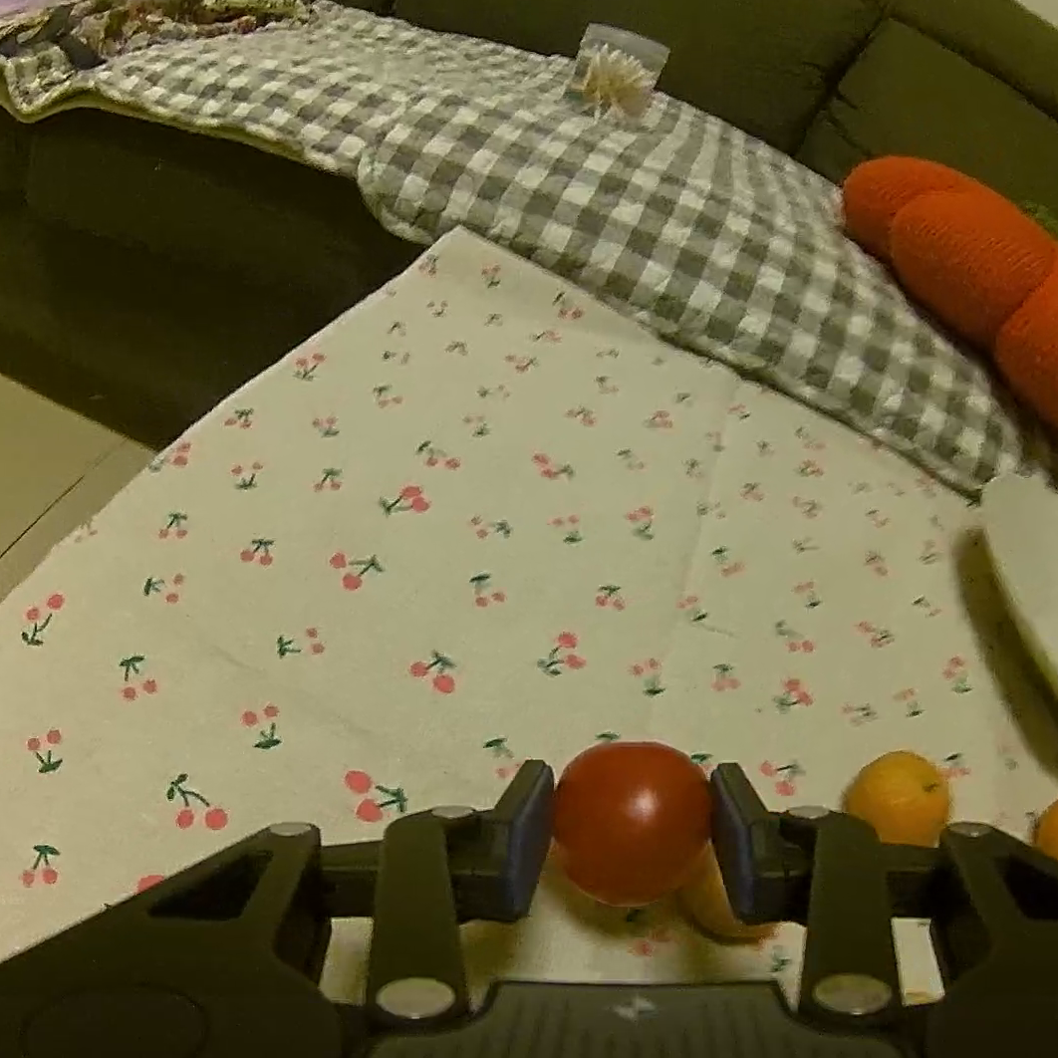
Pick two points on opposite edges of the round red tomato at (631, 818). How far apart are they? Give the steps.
Actual span: about 3.5 cm
Opposite edges: (631, 742), (631, 907)
Span in pixels = 907 - 742 = 165 px
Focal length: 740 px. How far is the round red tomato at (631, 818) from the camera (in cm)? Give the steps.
Distance = focal length * actual span / span in pixels = 740 * 3.5 / 165 = 15.7 cm
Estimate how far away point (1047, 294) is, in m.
0.379
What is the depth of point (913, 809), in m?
0.213
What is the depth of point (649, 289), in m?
0.380
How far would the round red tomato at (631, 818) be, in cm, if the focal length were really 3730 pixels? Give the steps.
Distance = focal length * actual span / span in pixels = 3730 * 3.5 / 165 = 79.1 cm
